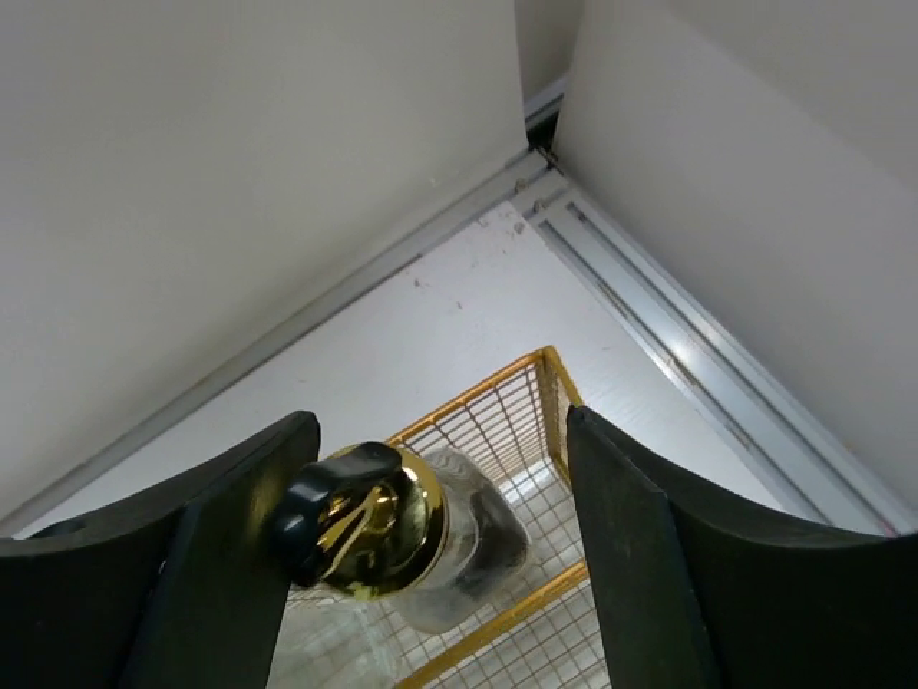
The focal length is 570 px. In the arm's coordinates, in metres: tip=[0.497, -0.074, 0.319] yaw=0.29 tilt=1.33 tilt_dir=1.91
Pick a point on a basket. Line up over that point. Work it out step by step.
Basket: at (534, 638)
Spot straight below the gripper: (535, 546)
Error right in the picture ≈ -0.004 m
Error up in the picture ≈ -0.059 m
Picture right, in the arm's axes = (cos(yaw), sin(yaw)) = (cos(0.29), sin(0.29)) = (0.958, 0.286)
Picture up, in the arm's axes = (-sin(yaw), cos(yaw)) = (-0.286, 0.958)
Move = error right * picture right + error up * picture up = -0.004 * (0.958, 0.286) + (-0.059) * (-0.286, 0.958) = (0.013, -0.058) m
Target = tip + move = (0.497, -0.074) + (0.013, -0.058) = (0.510, -0.132) m
Distance to move = sqrt(0.013^2 + (-0.058)^2) = 0.059 m
Already lined up (within 0.02 m)? 0.059 >= 0.02, so no
